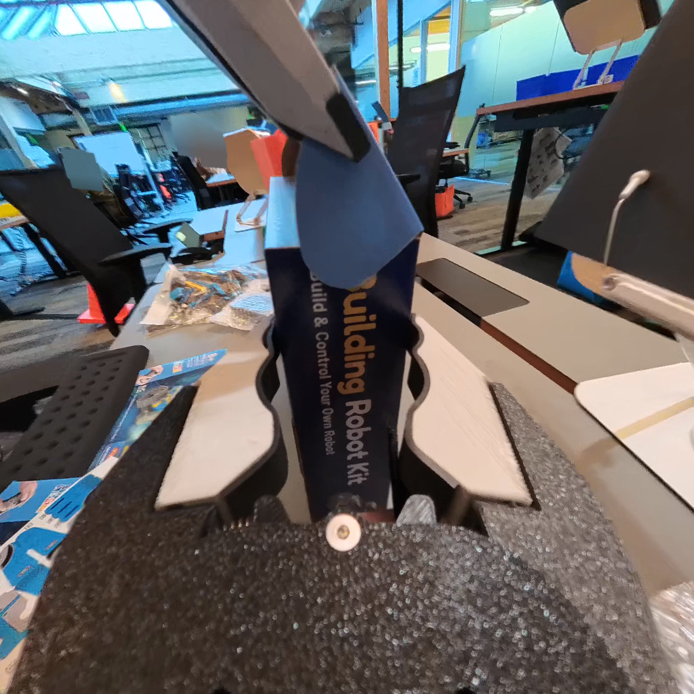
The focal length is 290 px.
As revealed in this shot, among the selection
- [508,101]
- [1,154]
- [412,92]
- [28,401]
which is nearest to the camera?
[28,401]

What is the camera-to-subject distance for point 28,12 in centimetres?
422.0

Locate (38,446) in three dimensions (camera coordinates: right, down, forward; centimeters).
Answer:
(-33.5, 10.8, 31.6)

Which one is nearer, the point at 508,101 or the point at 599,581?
the point at 599,581

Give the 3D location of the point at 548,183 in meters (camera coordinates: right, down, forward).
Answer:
(1.597, -1.296, 2.303)

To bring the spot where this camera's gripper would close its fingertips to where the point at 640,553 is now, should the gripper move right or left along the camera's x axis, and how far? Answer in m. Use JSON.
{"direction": "right", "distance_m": 0.201}

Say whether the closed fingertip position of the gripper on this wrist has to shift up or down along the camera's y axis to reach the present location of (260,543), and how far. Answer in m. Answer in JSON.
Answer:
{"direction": "down", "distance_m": 0.049}

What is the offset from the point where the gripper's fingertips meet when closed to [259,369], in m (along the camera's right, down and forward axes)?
(-0.028, 0.023, -0.056)

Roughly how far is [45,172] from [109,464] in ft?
4.800

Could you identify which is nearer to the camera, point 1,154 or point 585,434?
point 585,434

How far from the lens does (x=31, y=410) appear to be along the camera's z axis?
1.482 feet

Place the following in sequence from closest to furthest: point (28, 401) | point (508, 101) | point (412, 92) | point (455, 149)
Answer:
point (28, 401) < point (412, 92) < point (455, 149) < point (508, 101)

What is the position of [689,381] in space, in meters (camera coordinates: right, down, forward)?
(0.357, 0.036, 0.304)

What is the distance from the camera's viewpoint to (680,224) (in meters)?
0.205

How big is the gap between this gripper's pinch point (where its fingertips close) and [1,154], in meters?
7.570

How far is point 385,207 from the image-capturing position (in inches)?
3.60

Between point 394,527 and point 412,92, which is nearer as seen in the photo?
point 394,527

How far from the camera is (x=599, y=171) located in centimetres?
26.5

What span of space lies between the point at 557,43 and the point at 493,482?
17.536 feet

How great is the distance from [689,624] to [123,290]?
1595 mm

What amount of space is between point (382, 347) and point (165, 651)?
0.336 feet

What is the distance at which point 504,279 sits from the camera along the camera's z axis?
0.547 m

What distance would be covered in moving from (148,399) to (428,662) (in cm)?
44.4

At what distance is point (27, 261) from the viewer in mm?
3968

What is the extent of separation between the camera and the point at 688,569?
18.9 centimetres

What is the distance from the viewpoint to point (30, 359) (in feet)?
6.443

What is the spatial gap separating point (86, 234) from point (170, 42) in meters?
6.334
